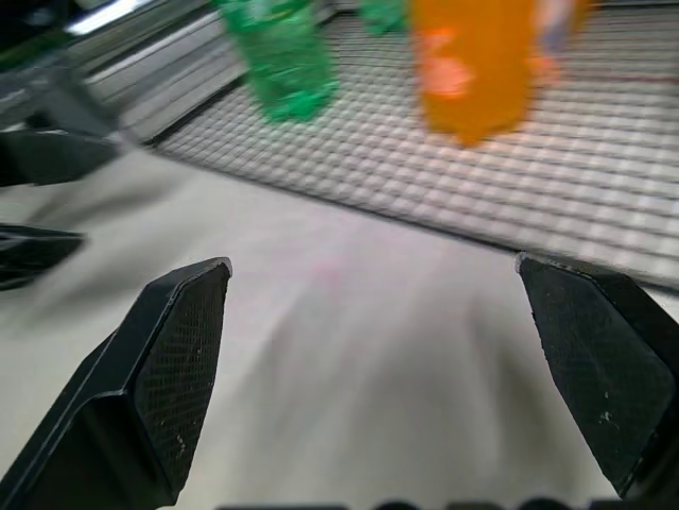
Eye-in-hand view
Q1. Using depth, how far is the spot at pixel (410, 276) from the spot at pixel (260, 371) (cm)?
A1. roughly 7.4 cm

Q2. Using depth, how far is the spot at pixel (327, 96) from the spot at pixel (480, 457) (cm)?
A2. roughly 25.9 cm

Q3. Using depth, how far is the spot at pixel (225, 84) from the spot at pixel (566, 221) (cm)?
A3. roughly 32.1 cm

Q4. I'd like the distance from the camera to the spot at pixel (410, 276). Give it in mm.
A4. I'd estimate 183 mm.

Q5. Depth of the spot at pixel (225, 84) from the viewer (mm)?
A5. Looks like 389 mm.

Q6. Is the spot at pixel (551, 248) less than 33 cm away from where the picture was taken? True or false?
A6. True.

